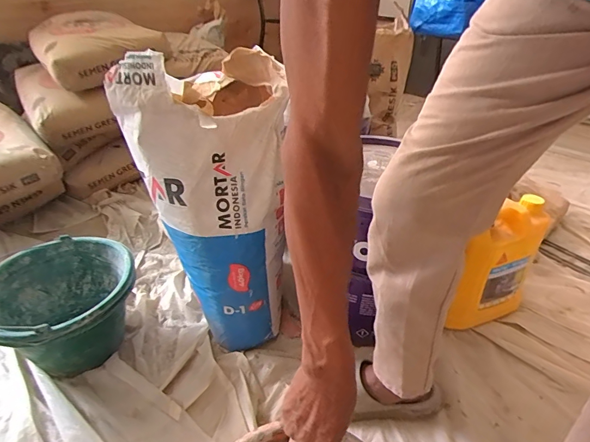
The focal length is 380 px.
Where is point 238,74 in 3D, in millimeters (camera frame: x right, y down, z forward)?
(-104, -269, 706)

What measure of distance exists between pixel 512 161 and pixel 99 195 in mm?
1229

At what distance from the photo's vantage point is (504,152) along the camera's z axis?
0.39 metres

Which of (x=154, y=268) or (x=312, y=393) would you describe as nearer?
(x=312, y=393)

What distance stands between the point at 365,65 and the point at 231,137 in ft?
1.27

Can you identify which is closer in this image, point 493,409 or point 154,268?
point 493,409

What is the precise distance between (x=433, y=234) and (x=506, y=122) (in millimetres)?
139

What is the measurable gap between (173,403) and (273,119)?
0.53m

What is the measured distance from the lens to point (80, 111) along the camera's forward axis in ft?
4.09

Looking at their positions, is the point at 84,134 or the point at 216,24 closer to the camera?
the point at 84,134

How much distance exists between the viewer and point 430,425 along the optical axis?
0.68 metres

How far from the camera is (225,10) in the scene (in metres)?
2.11

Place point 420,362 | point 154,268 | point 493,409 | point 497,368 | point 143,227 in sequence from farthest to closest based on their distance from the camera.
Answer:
point 143,227, point 154,268, point 497,368, point 493,409, point 420,362

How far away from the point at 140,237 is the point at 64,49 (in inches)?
24.40

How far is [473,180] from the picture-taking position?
412 millimetres

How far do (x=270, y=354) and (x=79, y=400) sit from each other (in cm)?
35.4

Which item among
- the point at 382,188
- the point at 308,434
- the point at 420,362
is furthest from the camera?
the point at 420,362

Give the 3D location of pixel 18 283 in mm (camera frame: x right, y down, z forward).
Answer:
(-537, 122, 740)

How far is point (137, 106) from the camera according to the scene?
598mm

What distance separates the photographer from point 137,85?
1.926ft

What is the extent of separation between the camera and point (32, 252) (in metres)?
0.77

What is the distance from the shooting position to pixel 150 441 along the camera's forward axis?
642mm

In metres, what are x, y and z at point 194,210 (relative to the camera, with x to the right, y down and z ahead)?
(-0.171, -0.018, 0.652)
